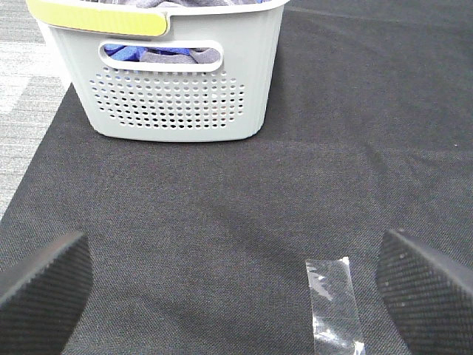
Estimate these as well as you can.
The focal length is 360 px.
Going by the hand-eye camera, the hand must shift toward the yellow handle up.
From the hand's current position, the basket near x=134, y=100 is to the left.
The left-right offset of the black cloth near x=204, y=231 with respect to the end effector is 3.0cm left.
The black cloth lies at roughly 39.4cm from the camera.
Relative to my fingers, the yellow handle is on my left.
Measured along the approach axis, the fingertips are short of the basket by 30.6cm.
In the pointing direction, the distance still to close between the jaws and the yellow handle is 24.2cm.
